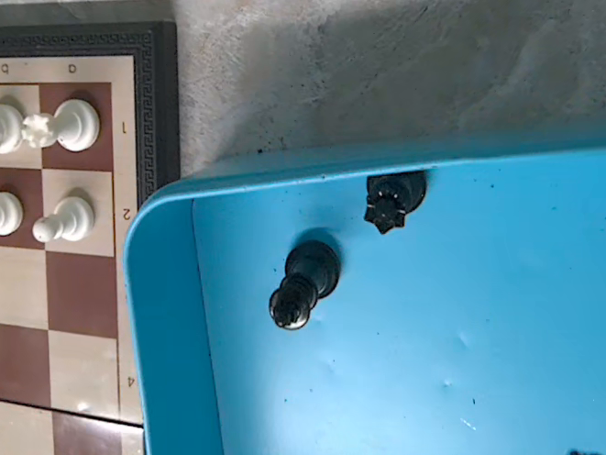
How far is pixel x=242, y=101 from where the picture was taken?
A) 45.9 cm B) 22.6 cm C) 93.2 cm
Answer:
B
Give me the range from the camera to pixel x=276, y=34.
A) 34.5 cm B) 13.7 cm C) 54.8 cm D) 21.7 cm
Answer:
D
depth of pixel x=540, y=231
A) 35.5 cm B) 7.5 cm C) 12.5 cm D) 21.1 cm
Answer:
D
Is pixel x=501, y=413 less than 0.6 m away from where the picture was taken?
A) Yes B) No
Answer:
A
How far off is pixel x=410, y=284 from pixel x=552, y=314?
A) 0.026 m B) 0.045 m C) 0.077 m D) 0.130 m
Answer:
B
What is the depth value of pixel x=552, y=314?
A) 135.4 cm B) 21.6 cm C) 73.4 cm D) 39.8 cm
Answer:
B
